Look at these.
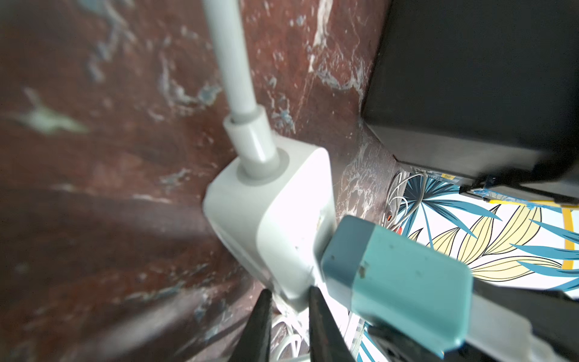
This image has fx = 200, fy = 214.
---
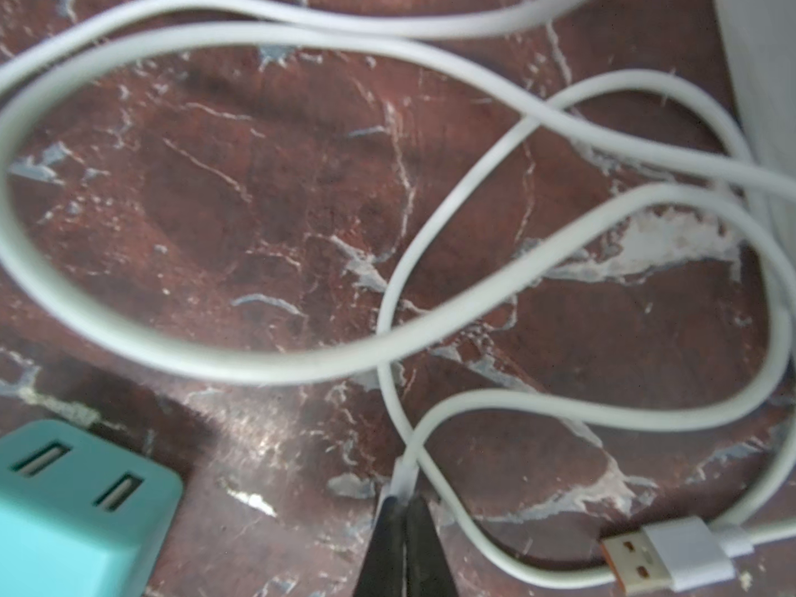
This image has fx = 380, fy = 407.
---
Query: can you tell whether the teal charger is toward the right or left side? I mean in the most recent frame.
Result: Left.
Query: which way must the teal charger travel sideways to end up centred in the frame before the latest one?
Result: Left.
